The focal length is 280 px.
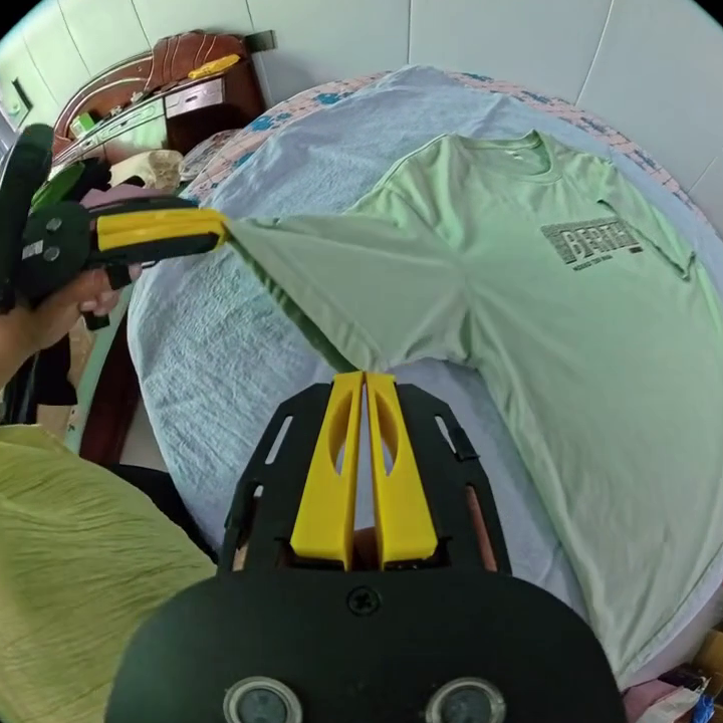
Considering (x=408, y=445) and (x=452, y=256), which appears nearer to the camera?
(x=408, y=445)

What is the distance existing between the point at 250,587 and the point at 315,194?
0.39m

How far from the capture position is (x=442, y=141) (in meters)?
0.32

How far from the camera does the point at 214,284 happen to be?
286 millimetres

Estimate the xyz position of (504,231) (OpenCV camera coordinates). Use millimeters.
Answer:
(162, -153, 279)

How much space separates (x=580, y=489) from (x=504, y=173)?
412mm

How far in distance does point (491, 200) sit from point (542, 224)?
7.1 cm

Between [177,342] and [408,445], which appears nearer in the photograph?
[408,445]

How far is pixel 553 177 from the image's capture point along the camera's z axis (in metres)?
0.32

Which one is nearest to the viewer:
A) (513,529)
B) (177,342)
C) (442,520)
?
(442,520)

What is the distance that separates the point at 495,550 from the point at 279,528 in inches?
2.11

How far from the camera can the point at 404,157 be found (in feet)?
1.05

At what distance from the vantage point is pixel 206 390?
0.25m

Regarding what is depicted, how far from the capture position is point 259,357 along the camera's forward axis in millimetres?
253

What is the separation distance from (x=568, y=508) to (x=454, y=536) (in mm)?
225

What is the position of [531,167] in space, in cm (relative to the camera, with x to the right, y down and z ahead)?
(26.2, -31.4, 33.2)

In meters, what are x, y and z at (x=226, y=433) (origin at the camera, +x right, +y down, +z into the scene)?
(-0.124, 0.063, 0.231)

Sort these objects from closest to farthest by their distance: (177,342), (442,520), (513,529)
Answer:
(442,520) < (513,529) < (177,342)

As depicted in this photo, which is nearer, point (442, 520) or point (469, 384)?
point (442, 520)

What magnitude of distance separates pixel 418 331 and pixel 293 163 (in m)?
0.33

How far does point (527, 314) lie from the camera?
24.6 cm

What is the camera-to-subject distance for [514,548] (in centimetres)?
18.0

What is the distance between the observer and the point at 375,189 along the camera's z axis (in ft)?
1.02
